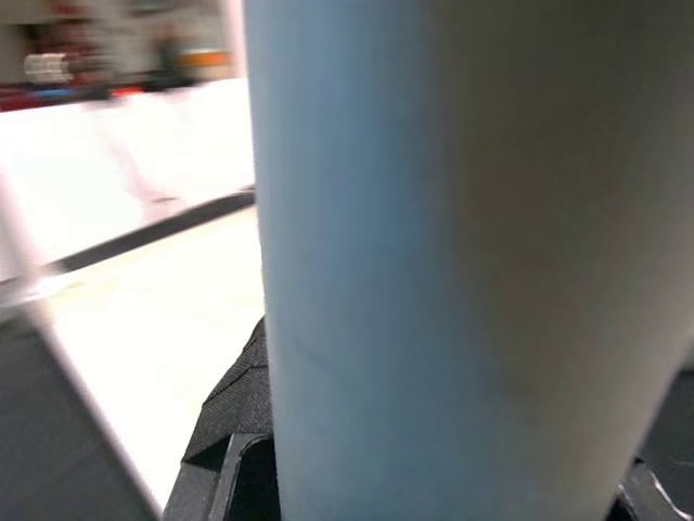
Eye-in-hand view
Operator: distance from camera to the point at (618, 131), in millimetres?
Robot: approximately 41mm
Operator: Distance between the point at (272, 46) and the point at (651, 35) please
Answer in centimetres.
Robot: approximately 3.6cm
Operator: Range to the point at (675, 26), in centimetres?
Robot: approximately 3.8cm
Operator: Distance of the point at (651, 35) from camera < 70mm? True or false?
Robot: true
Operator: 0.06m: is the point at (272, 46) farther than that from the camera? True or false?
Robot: false
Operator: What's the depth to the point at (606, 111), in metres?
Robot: approximately 0.040m
